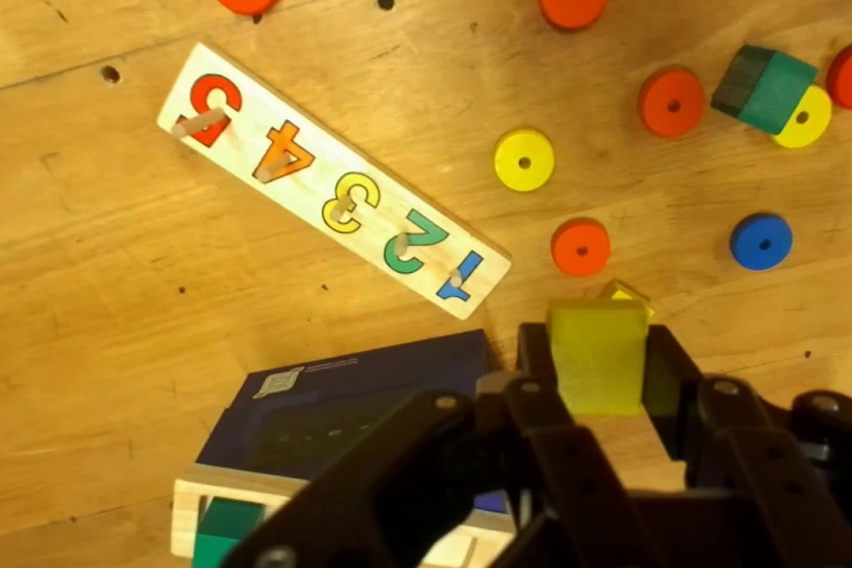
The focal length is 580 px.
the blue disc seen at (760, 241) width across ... 1.6 inches
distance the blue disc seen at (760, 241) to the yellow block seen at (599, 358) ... 10.4 inches
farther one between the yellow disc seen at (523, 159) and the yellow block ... the yellow disc
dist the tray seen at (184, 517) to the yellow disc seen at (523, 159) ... 10.4 inches
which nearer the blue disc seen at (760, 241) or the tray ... the tray
